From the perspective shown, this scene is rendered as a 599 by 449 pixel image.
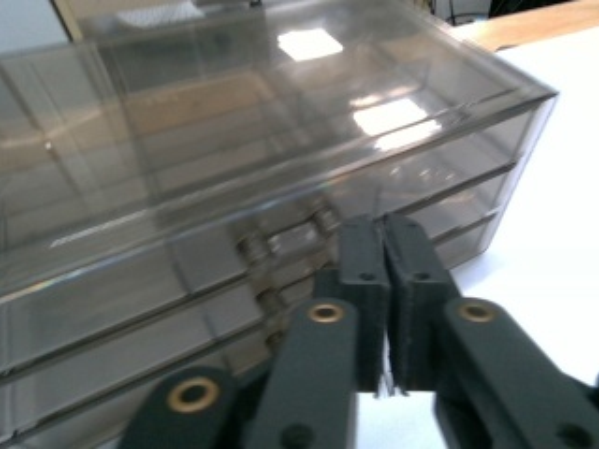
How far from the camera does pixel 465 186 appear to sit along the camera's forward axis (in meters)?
0.165

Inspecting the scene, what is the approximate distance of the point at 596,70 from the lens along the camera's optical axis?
351mm

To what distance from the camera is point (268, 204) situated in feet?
0.397

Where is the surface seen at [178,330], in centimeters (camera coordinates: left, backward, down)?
(4.2, -14.6, 3.7)

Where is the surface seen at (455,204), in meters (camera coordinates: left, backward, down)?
(-0.069, -0.174, -0.009)

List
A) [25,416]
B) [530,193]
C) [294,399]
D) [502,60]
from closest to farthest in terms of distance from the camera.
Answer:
[294,399], [25,416], [502,60], [530,193]

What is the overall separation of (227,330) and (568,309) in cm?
17.4

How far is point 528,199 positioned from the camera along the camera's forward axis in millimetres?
253

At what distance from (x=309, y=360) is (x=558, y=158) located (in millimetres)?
294

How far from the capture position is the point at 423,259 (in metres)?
0.083

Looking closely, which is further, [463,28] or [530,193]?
[463,28]

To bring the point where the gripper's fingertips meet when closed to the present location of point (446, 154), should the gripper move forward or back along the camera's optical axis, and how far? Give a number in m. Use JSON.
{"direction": "forward", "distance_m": 0.034}

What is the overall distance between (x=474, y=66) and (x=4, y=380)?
0.658ft

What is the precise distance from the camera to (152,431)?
0.176 feet

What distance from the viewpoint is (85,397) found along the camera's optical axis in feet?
0.487

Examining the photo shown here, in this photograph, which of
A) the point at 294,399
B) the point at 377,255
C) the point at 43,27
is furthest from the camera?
the point at 43,27

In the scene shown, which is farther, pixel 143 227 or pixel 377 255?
pixel 143 227

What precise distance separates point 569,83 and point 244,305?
1.168 ft

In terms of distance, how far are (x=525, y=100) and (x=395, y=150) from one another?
0.061m

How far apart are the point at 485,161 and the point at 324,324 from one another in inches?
4.95

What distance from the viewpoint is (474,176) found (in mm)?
166

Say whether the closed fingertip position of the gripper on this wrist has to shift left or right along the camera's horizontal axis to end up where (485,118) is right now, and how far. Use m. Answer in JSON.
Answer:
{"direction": "right", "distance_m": 0.047}

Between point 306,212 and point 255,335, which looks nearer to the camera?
point 306,212

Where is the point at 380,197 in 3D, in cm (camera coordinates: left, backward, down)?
(-3.0, -14.5, -1.0)

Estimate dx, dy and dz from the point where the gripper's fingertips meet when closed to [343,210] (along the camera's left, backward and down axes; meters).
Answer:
(0.004, -0.028, -0.012)

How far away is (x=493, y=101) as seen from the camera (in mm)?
146

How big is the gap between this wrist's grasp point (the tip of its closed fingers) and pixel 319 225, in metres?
0.025
